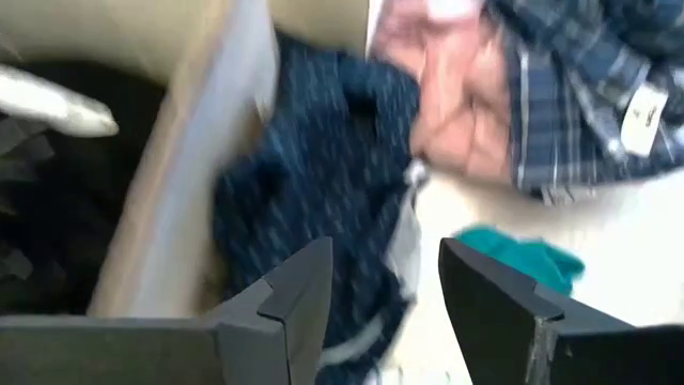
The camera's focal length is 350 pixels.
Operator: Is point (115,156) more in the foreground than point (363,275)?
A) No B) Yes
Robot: A
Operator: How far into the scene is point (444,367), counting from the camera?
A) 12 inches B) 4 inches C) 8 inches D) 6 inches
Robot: A
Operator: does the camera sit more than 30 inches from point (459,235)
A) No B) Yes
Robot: A
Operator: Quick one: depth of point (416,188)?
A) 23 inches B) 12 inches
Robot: B
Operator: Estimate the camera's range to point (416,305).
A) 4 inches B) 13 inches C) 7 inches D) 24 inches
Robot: B
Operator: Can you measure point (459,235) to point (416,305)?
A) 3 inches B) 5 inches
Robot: A
